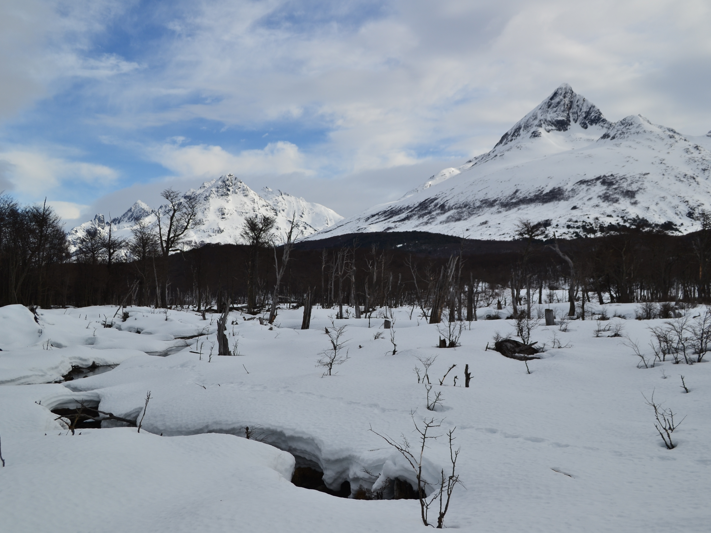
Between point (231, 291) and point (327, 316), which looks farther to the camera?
point (231, 291)

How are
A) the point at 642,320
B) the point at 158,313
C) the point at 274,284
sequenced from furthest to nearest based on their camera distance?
the point at 274,284, the point at 158,313, the point at 642,320

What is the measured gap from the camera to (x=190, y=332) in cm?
2439

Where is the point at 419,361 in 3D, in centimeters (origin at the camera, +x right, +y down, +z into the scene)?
(198, 293, 1228)

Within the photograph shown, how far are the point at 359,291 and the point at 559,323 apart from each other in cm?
3495

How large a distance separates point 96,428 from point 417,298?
38468mm

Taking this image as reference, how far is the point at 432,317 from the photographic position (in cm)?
2388

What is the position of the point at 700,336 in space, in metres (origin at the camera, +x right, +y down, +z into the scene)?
(10.33, 2.10, 11.64)

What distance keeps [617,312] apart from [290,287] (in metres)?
35.4

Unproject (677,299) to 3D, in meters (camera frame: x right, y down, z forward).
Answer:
(22.92, 2.39, 27.72)

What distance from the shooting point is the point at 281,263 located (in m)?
61.6

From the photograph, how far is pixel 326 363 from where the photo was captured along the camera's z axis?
11453mm

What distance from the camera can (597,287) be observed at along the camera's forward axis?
1411 inches

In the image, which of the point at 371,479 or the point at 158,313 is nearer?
the point at 371,479

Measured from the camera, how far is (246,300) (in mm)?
73033

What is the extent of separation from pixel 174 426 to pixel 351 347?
816 centimetres

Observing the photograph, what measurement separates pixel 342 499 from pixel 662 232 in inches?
2047

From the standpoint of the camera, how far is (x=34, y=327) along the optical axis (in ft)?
60.8

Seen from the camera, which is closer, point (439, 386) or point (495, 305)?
point (439, 386)

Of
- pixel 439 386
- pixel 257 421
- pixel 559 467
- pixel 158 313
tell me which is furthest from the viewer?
pixel 158 313

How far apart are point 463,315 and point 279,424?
103 feet

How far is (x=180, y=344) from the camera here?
21332 millimetres

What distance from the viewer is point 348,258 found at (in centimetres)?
5428
